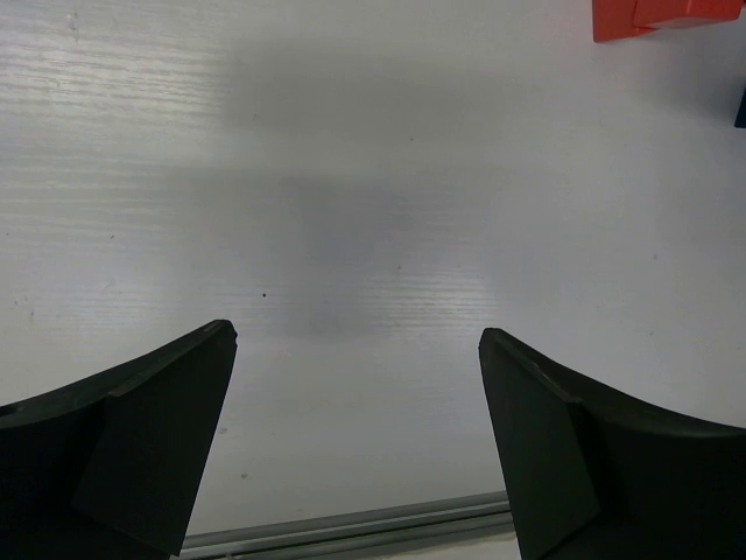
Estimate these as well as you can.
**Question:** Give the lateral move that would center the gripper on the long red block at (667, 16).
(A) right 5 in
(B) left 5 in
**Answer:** A

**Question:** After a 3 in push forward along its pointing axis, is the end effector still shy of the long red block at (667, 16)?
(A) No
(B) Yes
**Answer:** B

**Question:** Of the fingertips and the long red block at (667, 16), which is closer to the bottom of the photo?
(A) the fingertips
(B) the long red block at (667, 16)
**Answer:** A

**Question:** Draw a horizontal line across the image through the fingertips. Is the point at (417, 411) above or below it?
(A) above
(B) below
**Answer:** B

